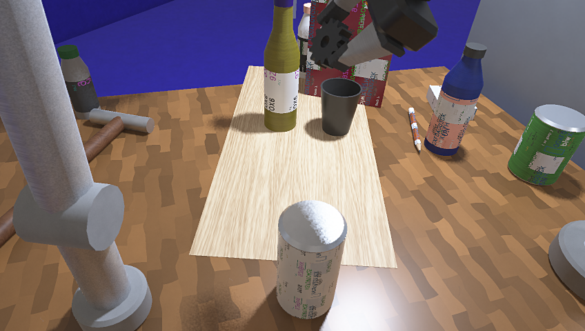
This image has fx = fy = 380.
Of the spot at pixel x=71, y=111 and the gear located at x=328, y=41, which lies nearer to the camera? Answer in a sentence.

Measured from the camera, the closer of the spot at pixel x=71, y=111 and the gear located at x=328, y=41 is the spot at pixel x=71, y=111.

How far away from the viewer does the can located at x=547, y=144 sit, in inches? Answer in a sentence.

From the viewpoint of this photo, the can located at x=547, y=144 is 21.9 inches away.

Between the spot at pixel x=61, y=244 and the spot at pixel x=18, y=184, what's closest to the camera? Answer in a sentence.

Measured from the camera, the closer of the spot at pixel x=61, y=244 and the spot at pixel x=18, y=184 is the spot at pixel x=61, y=244.

